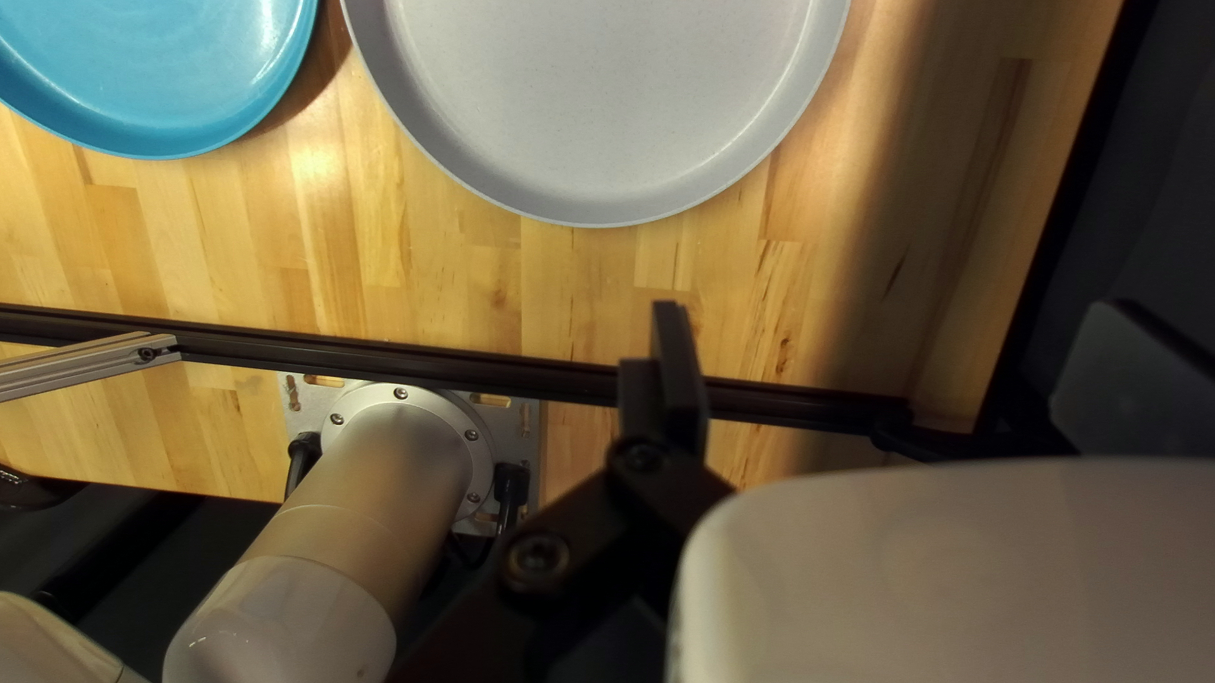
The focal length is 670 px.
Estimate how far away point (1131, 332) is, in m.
0.13
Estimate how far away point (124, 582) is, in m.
0.56
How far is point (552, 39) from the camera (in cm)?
35.3
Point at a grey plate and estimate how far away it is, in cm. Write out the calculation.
Pixel: (603, 115)
Edge pixels: (393, 113), (802, 113)
Span in the image = 802 - 393 = 409 px
Physical span ≈ 21.5 cm
Distance = focal length × physical span / span in the image = 670 × 21.5 / 409 = 35.2 cm
